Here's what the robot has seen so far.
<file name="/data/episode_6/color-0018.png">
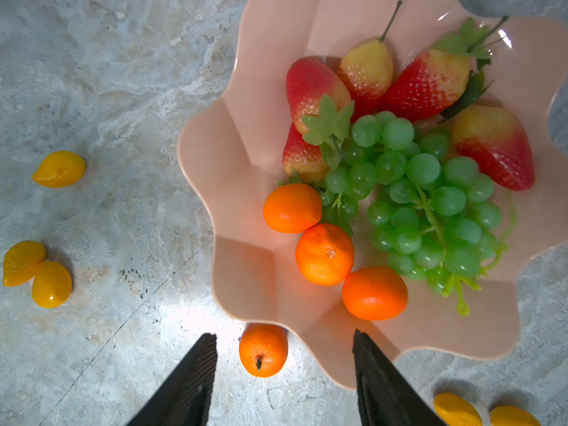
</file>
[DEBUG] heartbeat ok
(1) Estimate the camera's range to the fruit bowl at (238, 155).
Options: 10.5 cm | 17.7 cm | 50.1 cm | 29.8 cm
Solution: 17.7 cm
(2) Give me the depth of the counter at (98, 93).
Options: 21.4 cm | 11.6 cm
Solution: 21.4 cm
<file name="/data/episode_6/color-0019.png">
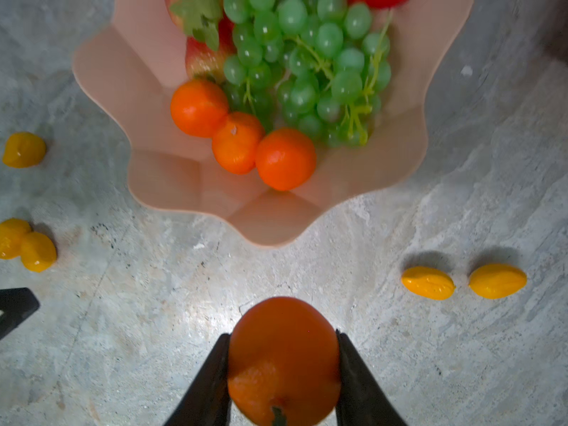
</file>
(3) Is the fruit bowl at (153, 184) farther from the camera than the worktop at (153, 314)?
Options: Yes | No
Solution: No
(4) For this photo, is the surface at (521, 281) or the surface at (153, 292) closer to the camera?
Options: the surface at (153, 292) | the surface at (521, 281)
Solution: the surface at (521, 281)
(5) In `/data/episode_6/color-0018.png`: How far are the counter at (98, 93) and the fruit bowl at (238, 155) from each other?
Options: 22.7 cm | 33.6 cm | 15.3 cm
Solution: 15.3 cm
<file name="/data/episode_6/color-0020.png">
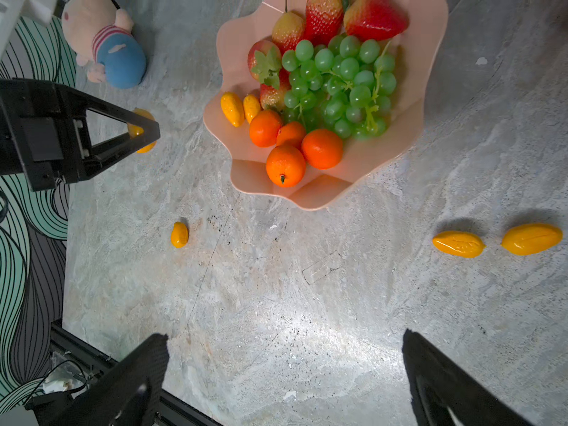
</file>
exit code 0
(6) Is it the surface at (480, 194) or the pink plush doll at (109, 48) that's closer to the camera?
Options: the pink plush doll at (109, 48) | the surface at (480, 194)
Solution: the surface at (480, 194)
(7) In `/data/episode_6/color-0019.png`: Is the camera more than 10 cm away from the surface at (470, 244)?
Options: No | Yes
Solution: Yes
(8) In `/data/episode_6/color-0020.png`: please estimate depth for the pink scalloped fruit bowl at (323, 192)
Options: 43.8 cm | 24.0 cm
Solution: 24.0 cm
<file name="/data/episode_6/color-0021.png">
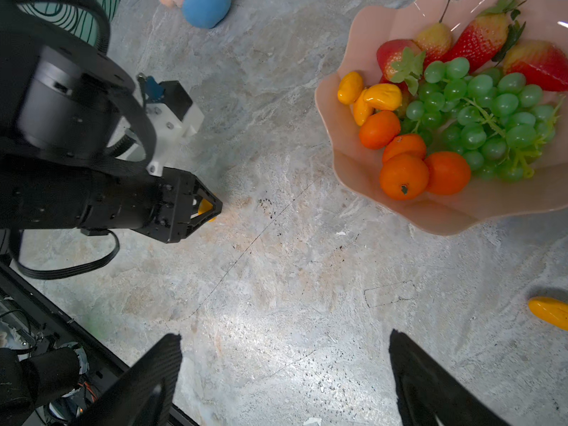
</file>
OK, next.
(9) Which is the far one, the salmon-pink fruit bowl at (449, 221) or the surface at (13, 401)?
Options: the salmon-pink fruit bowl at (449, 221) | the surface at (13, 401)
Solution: the surface at (13, 401)
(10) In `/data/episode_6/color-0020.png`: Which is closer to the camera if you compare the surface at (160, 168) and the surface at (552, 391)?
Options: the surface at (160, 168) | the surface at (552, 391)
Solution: the surface at (552, 391)
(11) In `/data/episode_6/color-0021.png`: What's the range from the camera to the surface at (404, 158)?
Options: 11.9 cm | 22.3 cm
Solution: 22.3 cm
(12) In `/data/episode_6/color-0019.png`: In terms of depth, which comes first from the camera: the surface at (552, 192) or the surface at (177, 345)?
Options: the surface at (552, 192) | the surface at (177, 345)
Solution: the surface at (552, 192)
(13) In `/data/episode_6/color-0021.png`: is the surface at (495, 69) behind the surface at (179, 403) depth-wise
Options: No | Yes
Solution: No
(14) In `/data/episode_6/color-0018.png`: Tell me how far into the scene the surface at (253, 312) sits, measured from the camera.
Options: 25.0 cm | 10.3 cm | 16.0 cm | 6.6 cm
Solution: 16.0 cm
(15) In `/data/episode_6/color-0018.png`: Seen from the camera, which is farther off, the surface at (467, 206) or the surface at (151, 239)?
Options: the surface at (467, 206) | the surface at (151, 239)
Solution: the surface at (151, 239)
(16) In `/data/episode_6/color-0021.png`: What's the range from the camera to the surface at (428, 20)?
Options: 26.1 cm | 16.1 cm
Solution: 26.1 cm
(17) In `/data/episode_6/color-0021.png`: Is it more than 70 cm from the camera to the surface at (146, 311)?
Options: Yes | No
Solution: No
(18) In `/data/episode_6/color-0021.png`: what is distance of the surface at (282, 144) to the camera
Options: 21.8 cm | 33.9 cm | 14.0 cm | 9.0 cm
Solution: 33.9 cm
